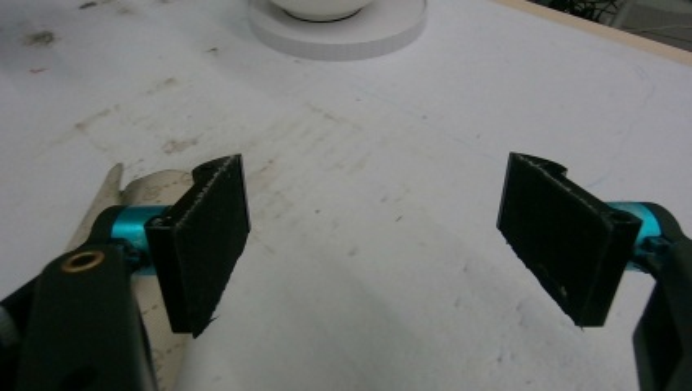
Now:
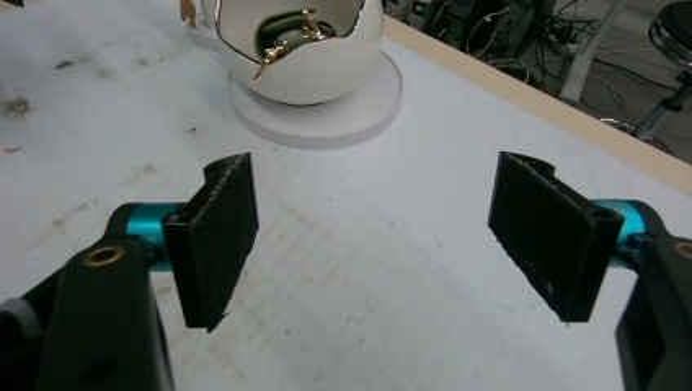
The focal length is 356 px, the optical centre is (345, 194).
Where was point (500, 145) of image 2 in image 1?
[536, 53]
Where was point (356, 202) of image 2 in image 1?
[385, 101]
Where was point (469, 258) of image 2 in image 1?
[512, 146]
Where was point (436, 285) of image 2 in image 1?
[478, 170]
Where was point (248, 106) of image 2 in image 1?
[269, 23]
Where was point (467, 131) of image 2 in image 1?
[499, 42]
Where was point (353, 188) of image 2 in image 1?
[381, 90]
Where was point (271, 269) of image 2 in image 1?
[298, 158]
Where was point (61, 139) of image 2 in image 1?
[84, 61]
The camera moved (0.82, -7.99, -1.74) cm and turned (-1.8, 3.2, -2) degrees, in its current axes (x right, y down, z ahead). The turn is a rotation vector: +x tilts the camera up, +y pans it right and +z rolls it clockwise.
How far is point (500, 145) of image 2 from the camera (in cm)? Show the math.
In image 1: (536, 53)
Lens distortion: small
Without the rotation = (536, 53) rotated by (1.8, -3.2, 2) degrees = (518, 50)
Parallax in y = 50 - 145 = -95 px
Pixels from centre = 50 - 194 = -144 px
Depth = (focal length * move down - pixels from centre * move ahead) / parallax = (356 * (-7.99) - (-144) * (-1.74)) / (-95) = (-2844.44 - 250.56) / (-95) = -3095 / (-95) = 32.6 cm
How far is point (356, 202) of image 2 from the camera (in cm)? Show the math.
In image 1: (385, 101)
Lens distortion: small
Without the rotation = (385, 101) rotated by (1.8, -3.2, 2) degrees = (369, 91)
Parallax in y = 91 - 202 = -111 px
Pixels from centre = 91 - 194 = -103 px
Depth = (focal length * move down - pixels from centre * move ahead) / parallax = (356 * (-7.99) - (-103) * (-1.74)) / (-111) = (-2844.44 - 179.22) / (-111) = -3023.66 / (-111) = 27.2 cm
